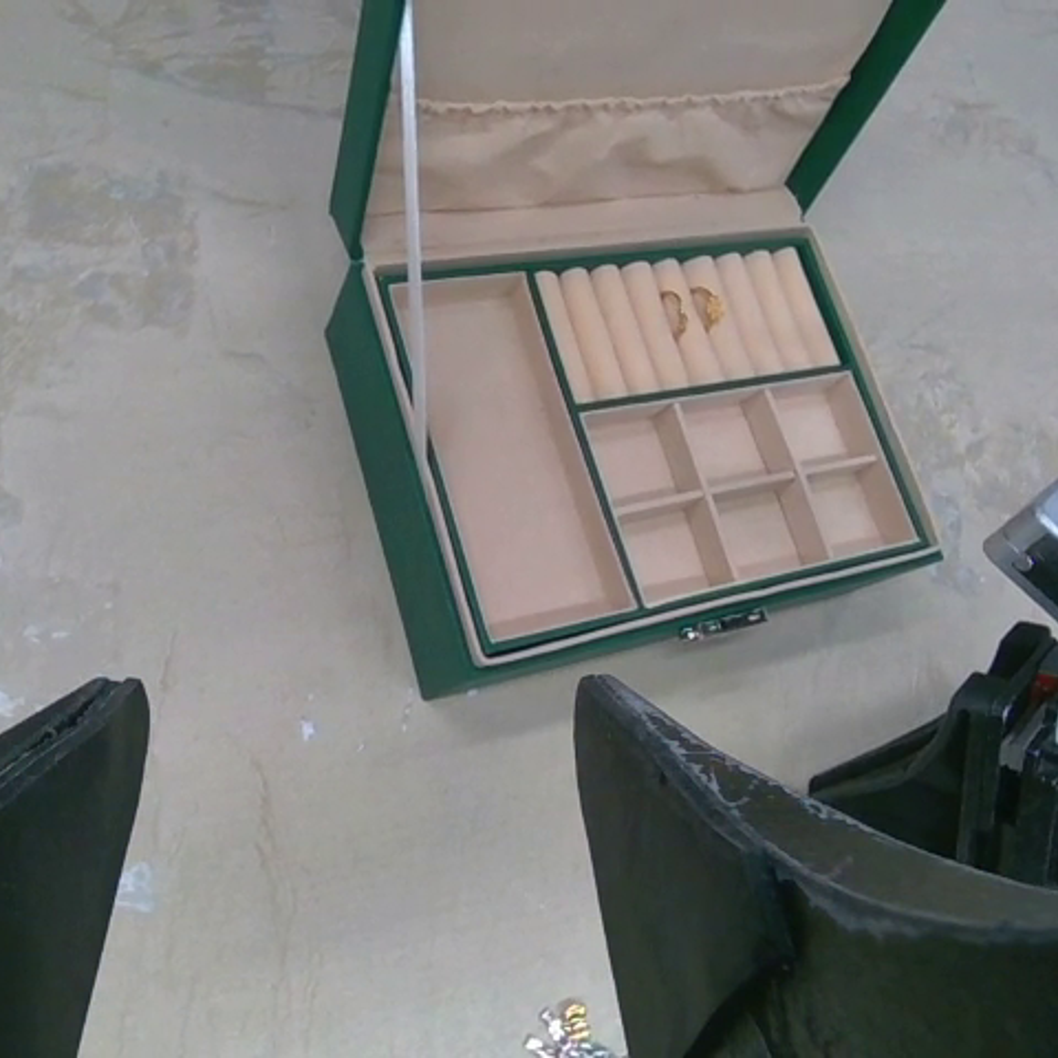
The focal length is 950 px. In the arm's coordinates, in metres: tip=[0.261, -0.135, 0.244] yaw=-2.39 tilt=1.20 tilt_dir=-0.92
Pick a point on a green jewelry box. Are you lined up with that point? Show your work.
Green jewelry box: at (635, 468)
Where the gripper would land if lowered straight down: (229, 808)
Offset right in the picture ≈ 0.156 m
Offset up in the picture ≈ 0.139 m
Picture right, in the arm's axes = (cos(yaw), sin(yaw)) = (cos(-2.39), sin(-2.39)) = (-0.731, -0.683)
Picture up, in the arm's axes = (-sin(yaw), cos(yaw)) = (0.683, -0.731)
Move = offset right · picture right + offset up · picture up = 0.156 · (-0.731, -0.683) + 0.139 · (0.683, -0.731) = (-0.019, -0.208) m
Target = tip + move = (0.261, -0.135) + (-0.019, -0.208) = (0.242, -0.343) m
Length of the move = √((-0.019)² + (-0.208)²) = 0.209 m
Lined up (within 0.02 m)? 0.209 ≥ 0.02, so no
